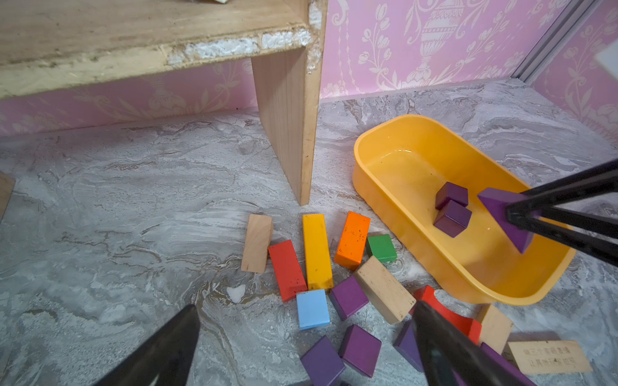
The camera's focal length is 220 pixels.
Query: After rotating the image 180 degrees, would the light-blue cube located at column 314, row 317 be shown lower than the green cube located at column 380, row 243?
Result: no
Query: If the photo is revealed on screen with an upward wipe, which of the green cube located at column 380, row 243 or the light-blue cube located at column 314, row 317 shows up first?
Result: the light-blue cube
